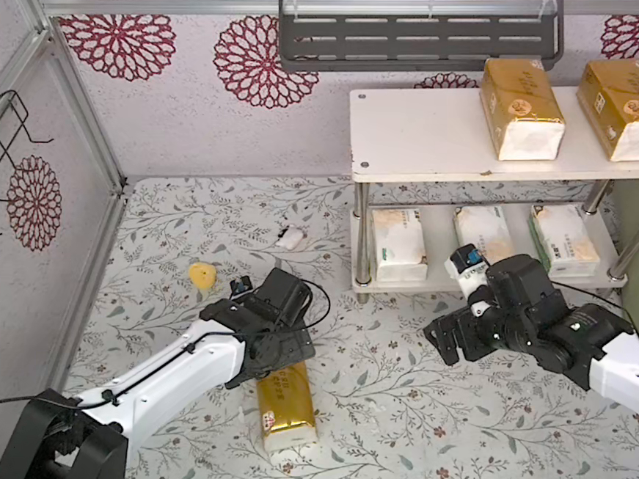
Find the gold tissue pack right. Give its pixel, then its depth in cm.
(633, 118), 72.1 cm
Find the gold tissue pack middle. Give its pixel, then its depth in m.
(524, 111), 0.727 m
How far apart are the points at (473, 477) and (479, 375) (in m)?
0.171
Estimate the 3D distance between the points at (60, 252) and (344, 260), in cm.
55.0
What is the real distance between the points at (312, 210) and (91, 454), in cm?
80.2
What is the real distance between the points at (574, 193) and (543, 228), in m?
0.264
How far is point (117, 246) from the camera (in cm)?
112.7
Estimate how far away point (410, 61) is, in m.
0.956
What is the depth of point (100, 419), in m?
0.453
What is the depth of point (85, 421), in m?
0.458
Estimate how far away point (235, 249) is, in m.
1.122
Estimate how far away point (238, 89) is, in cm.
110.9
